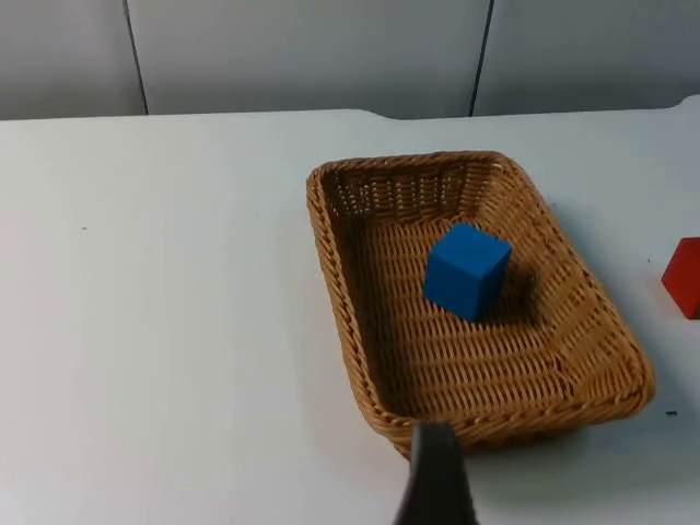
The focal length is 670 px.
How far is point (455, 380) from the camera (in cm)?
50.2
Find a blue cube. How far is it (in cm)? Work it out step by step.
Pixel: (467, 270)
Endpoints: (446, 309), (484, 232)
Size in the image = √((484 - 446)² + (309 - 232)²) = 86 px
Real size ≈ 7.0 cm
Depth = focal length × real size / size in the image = 670 × 7.0 / 86 = 54.5 cm
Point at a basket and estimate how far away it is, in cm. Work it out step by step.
Pixel: (329, 252)
Endpoints: (336, 322), (584, 265)
Size in the image = √((584 - 336)² + (322 - 265)²) = 254 px
Real size ≈ 19.8 cm
Depth = focal length × real size / size in the image = 670 × 19.8 / 254 = 52.2 cm
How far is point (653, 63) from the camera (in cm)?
85.1
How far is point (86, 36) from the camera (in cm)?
75.9
